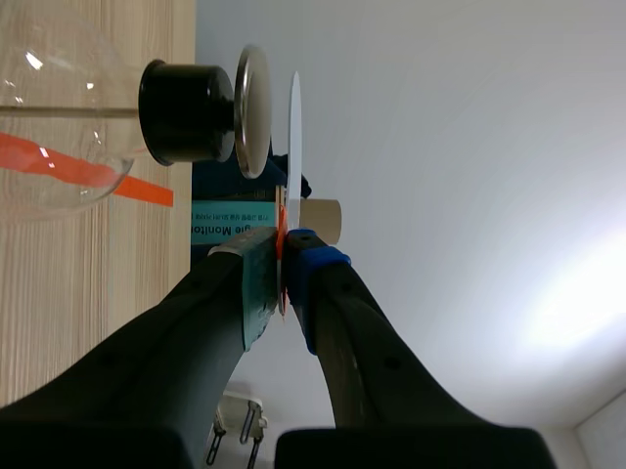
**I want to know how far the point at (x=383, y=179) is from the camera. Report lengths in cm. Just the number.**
109.7

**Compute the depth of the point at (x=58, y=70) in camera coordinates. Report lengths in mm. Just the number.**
252

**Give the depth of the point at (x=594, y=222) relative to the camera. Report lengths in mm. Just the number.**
1166

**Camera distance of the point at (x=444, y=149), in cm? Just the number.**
103.1

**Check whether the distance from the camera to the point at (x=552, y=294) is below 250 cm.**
yes

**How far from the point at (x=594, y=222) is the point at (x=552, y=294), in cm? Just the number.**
35.4

